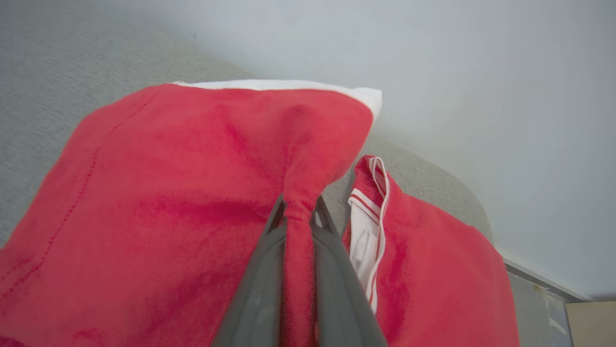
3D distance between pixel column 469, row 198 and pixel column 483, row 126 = 14.7cm
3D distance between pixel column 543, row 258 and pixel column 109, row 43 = 98.3cm
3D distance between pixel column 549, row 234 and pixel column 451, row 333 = 57.2cm
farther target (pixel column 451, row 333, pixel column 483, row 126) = pixel column 483, row 126
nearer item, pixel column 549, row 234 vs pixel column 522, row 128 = pixel column 522, row 128
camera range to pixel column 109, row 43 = 22.9cm
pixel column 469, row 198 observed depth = 33.1cm
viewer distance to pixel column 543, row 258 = 61.7cm
